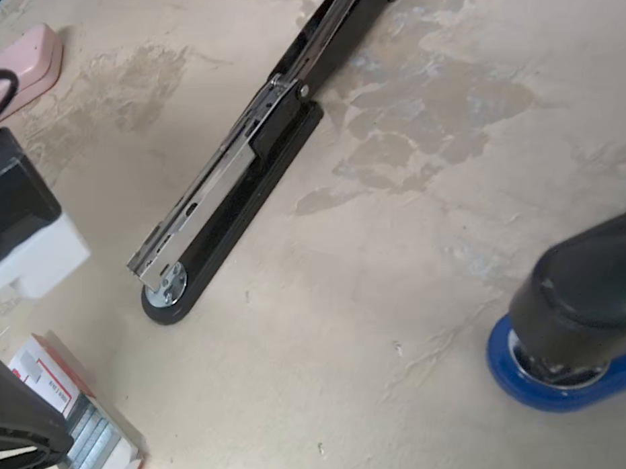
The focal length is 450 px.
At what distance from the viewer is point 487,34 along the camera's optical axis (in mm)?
277

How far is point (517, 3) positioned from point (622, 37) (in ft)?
0.17

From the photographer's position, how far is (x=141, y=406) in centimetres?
23.4

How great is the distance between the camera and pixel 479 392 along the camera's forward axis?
0.20 meters

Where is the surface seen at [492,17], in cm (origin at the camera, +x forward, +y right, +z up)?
(28.1, 8.6, 10.4)

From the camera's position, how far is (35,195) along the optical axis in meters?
0.13

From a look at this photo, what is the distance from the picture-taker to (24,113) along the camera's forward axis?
16.29 inches

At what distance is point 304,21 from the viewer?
32.9 centimetres

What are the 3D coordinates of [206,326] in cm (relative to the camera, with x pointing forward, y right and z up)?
(24.6, -5.9, -4.8)

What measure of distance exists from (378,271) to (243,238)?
78 millimetres

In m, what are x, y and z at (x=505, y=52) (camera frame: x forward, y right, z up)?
(0.268, 0.088, 0.083)

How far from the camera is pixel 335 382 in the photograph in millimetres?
216

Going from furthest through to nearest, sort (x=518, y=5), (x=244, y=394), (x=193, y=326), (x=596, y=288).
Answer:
(x=518, y=5)
(x=193, y=326)
(x=244, y=394)
(x=596, y=288)

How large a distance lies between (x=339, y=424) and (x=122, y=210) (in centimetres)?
20.0

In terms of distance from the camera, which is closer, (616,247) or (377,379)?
(616,247)

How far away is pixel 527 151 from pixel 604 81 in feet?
0.13

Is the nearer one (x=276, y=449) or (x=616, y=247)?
(x=616, y=247)

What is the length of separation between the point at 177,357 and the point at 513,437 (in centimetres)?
15.3

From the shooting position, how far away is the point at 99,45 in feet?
1.36

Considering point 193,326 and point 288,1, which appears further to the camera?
point 288,1

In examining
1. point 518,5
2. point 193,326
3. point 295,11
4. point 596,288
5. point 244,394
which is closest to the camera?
point 596,288

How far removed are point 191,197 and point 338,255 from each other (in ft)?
0.27

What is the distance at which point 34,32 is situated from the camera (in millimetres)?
412
